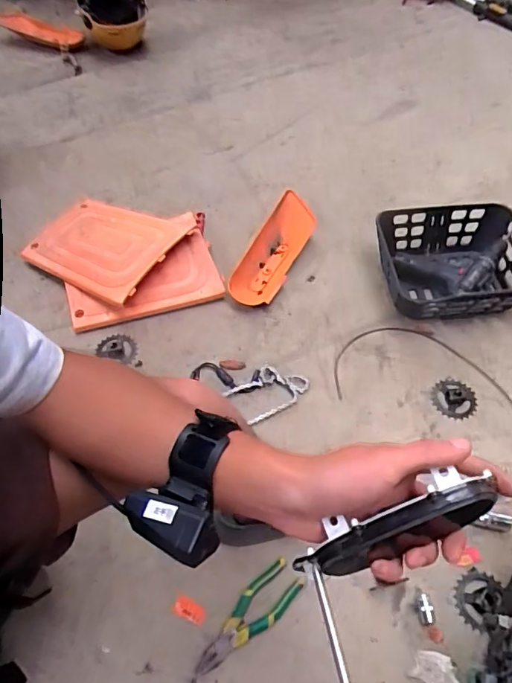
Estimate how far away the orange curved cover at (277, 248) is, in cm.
113.3
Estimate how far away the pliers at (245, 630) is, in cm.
72.2
